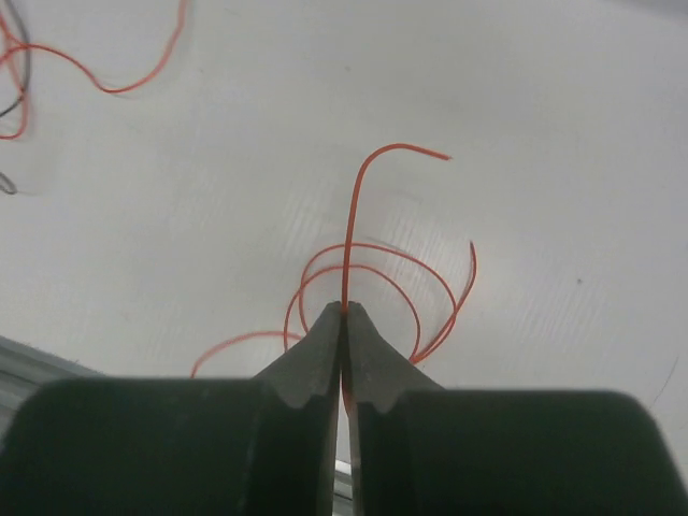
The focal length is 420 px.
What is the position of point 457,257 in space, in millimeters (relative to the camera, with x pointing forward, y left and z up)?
(296, -75, -2)

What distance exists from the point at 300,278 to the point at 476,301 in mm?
125

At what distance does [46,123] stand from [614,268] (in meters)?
0.41

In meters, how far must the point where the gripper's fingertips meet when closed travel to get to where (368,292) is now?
0.15

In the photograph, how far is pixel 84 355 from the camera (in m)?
0.30

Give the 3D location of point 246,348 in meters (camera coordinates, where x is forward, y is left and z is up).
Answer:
(0.305, 0.075, -0.068)

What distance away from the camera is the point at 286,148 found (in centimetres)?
29.2

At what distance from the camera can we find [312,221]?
29.5cm

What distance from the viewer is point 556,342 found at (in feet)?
0.98

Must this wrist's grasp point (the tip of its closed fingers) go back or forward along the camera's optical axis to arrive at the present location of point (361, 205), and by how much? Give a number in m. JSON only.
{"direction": "forward", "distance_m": 0.144}

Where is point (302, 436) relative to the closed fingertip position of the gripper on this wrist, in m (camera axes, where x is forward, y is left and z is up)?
(-0.101, 0.004, -0.004)

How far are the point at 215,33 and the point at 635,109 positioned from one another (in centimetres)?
29.2

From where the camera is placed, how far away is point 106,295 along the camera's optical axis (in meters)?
0.30

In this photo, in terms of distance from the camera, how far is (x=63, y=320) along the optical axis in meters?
0.30

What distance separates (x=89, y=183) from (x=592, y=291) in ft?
1.19

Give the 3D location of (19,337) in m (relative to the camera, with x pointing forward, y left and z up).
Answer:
(0.303, 0.242, -0.061)

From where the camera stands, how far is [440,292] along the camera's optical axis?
0.30 metres

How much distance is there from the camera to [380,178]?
29.3cm

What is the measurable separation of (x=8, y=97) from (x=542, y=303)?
39.8cm

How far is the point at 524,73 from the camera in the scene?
288mm

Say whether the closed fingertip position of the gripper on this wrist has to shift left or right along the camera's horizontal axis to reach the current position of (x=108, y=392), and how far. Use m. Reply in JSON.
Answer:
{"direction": "left", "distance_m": 0.019}

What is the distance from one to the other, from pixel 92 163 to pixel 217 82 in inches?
4.14
